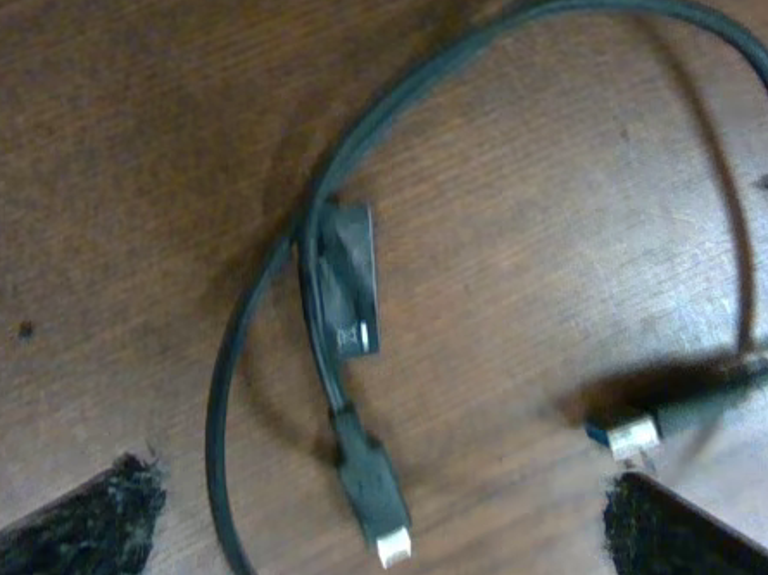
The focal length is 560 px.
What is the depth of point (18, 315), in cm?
11.3
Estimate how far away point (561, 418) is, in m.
0.142
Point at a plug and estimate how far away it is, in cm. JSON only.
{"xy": [366, 473], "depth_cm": 13.2}
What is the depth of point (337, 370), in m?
0.127
